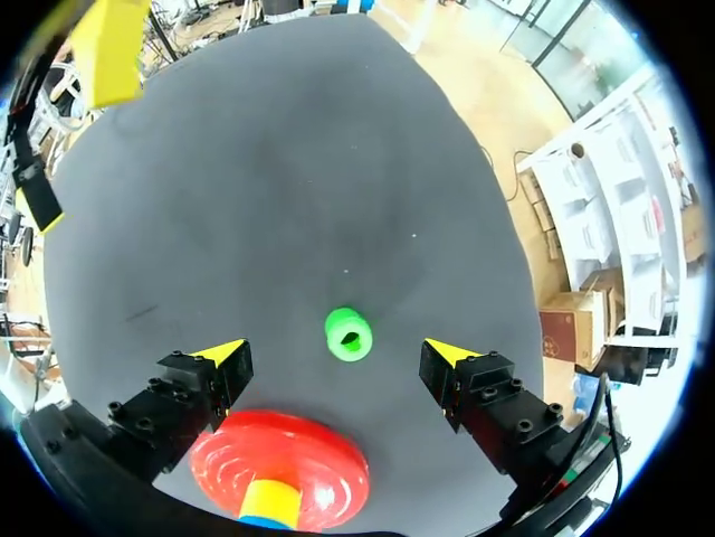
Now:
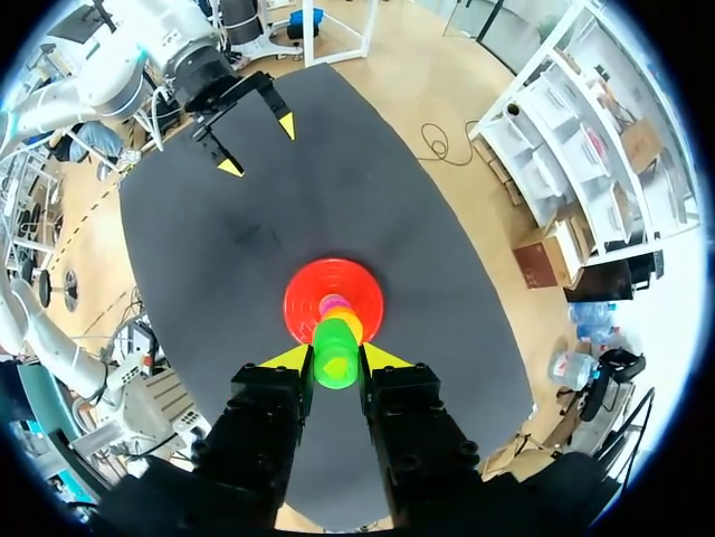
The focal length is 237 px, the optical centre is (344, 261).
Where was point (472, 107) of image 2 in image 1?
[522, 137]
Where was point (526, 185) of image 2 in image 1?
[568, 239]
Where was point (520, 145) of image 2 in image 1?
[573, 193]
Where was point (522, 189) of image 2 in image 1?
[562, 242]
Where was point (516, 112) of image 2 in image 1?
[581, 154]
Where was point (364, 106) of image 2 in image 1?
[419, 80]
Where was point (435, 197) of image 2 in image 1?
[524, 303]
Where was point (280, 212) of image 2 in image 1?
[189, 286]
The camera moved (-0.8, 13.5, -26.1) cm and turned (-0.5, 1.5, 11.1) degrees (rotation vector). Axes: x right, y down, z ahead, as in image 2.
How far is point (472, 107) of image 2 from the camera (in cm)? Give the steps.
Match in image 1: (522, 137)
Lens distortion: too large to triangulate
Depth ≈ 138.7 cm
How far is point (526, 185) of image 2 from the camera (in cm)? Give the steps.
Match in image 1: (568, 239)
Lens distortion: too large to triangulate
Depth ≈ 114.2 cm
